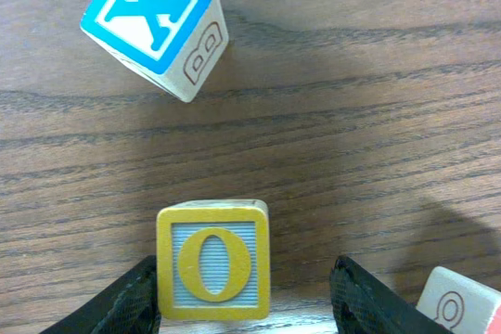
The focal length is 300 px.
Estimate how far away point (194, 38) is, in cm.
8.4
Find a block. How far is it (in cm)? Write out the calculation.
Location: (214, 273)
Edge pixels: (158, 259), (269, 259)
Span in pixels = 269 − 158 = 111 px
Actual span ≈ 3.0 cm
Distance from the camera = focal length × actual span ÷ span in pixels = 300 × 3.0 ÷ 111 = 8.1 cm
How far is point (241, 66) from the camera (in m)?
0.11
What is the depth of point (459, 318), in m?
0.08
